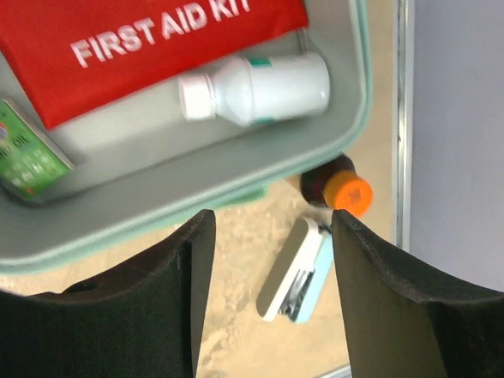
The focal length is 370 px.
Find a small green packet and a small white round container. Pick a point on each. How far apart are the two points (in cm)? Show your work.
Small green packet: at (2, 137), depth ≈ 22.1 cm
Small white round container: at (267, 90), depth ≈ 24.4 cm
Difference across the image ≈ 16.2 cm
Depth difference = 24.4 − 22.1 = 2.3 cm
Distance = √(difference across the image² + depth difference²) = √(16.2² + 2.3²) = 16.4 cm
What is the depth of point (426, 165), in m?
0.41
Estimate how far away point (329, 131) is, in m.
0.25
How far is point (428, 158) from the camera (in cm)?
40.0
